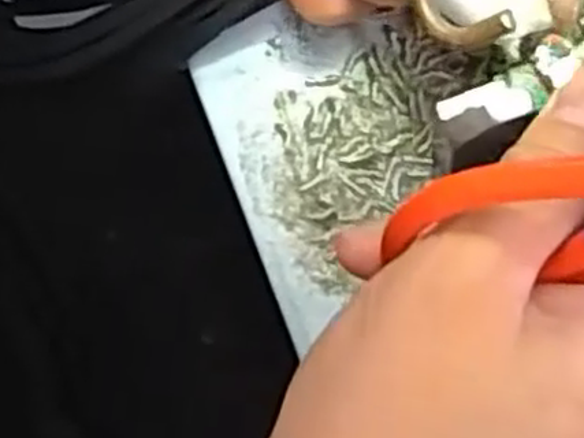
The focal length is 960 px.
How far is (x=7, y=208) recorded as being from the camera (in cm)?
43.6

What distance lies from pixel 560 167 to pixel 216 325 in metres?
0.304

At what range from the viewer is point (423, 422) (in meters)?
0.156

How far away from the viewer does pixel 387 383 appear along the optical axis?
0.527 feet

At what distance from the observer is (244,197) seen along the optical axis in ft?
0.773

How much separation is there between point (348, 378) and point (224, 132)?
0.307ft

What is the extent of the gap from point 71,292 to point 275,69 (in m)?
0.223

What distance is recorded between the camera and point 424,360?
0.159 metres

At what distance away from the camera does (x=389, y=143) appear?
231 millimetres

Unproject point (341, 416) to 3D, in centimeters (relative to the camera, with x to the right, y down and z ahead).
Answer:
(0.8, 3.3, 16.1)

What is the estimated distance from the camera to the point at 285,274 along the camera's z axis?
0.233 m

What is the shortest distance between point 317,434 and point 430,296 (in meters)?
0.029

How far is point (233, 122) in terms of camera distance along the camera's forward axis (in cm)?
24.0

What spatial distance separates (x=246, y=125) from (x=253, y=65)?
0.016 meters

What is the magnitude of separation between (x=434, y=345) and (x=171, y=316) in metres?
0.289

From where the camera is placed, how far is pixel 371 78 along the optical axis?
237mm

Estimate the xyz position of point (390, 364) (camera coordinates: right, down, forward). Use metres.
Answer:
(0.017, 0.024, 0.162)

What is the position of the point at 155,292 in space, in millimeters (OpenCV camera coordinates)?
(-60, 32, 440)
